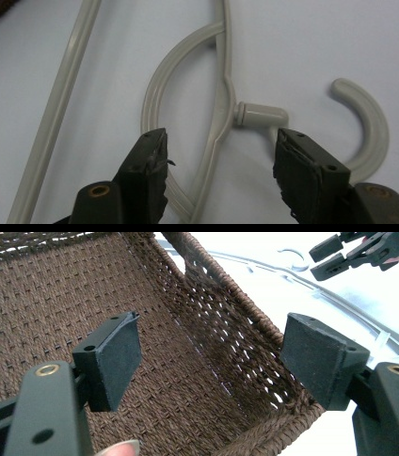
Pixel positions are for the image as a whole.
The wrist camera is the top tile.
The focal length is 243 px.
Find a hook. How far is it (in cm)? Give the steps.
Position in the image: (373, 127)
Opposite edges: (354, 83), (371, 175)
Size in the image = sqrt((371 - 354)^2 + (175 - 83)^2) = 94 px
True size: about 5.3 cm
Distance from the camera = focal length * true size / size in the image = 243 * 5.3 / 94 = 13.7 cm
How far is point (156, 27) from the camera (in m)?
0.169
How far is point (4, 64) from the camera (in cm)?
17.5
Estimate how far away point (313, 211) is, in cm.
7.2
